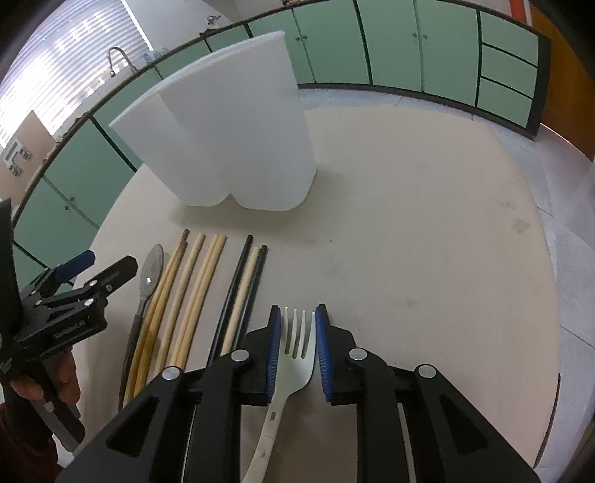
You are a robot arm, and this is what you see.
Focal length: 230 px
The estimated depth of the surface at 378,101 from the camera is 1.17 meters.
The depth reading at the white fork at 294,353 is 0.12 meters.
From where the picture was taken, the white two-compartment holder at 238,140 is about 0.12 meters away.
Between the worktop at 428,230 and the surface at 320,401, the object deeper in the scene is the worktop at 428,230.
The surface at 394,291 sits 0.12 meters from the camera.
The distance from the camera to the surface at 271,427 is 0.10 meters.
